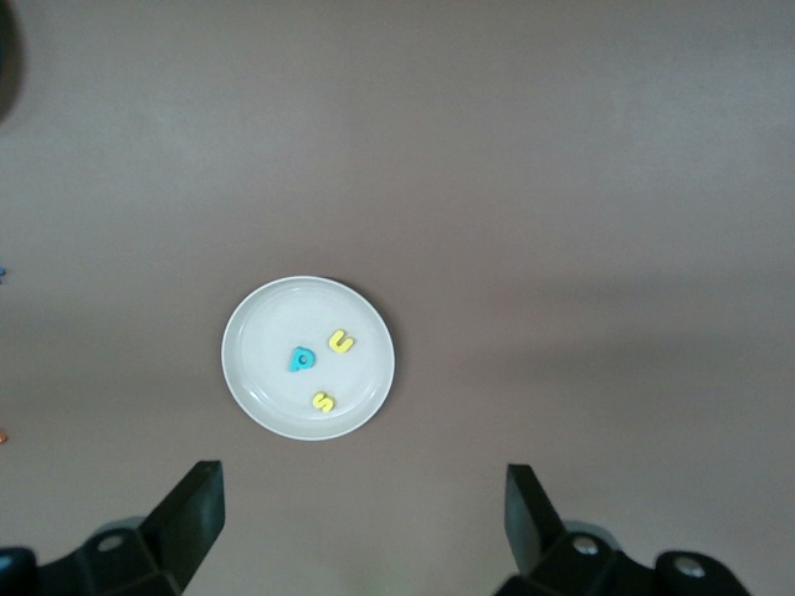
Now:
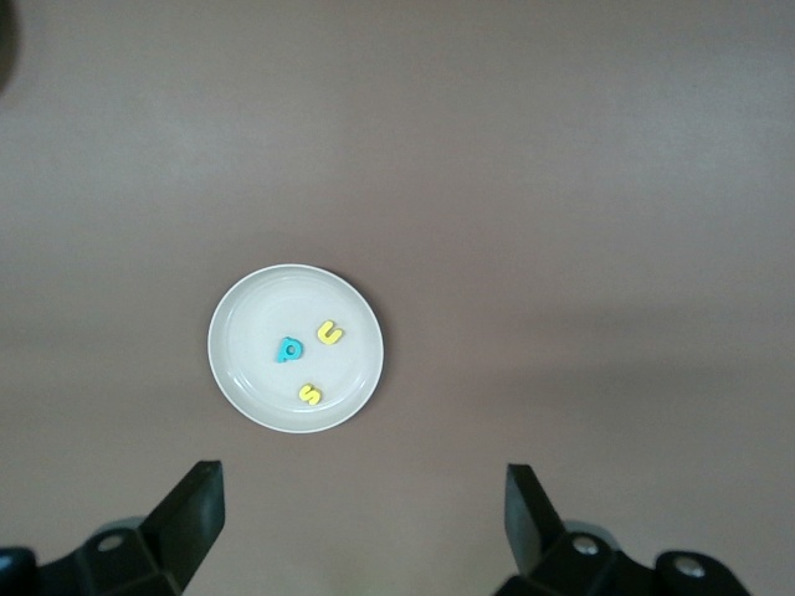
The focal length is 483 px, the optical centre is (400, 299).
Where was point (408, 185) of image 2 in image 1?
[414, 194]
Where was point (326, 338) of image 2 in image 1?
[337, 347]
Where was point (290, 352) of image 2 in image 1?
[302, 361]
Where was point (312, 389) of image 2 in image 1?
[325, 396]
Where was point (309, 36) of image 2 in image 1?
[312, 47]
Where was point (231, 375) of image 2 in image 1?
[245, 385]
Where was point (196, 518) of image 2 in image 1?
on the gripper
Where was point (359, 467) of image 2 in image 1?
[373, 470]
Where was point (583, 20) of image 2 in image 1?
[587, 23]
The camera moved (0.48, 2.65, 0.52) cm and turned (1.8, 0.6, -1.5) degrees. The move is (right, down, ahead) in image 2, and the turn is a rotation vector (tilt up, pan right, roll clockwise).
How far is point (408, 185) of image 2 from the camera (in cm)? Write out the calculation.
In image 1: (414, 194)
Lens distortion: small
Corrected for the turn = (414, 194) rotated by (-1.8, -0.6, 1.5) degrees = (411, 210)
Shift in y = 210 − 185 = 25 px
Pixels from centre = 210 − 299 = -89 px
Depth = (focal length × move down − pixels from centre × move ahead) ÷ shift = (483 × 2.65 − (-89) × 0.52) ÷ 25 = (1279.95 − (-46.28)) ÷ 25 = 1326.23 ÷ 25 = 53.0 cm
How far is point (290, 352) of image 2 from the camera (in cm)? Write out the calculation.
In image 1: (302, 361)
Lens distortion: small
Corrected for the turn = (302, 361) rotated by (-1.8, -0.6, 1.5) degrees = (294, 374)
Shift in y = 374 − 352 = 22 px
Pixels from centre = 374 − 299 = 75 px
Depth = (focal length × move down − pixels from centre × move ahead) ÷ shift = (483 × 2.65 − 75 × 0.52) ÷ 22 = (1279.95 − 39) ÷ 22 = 1240.95 ÷ 22 = 56.4 cm
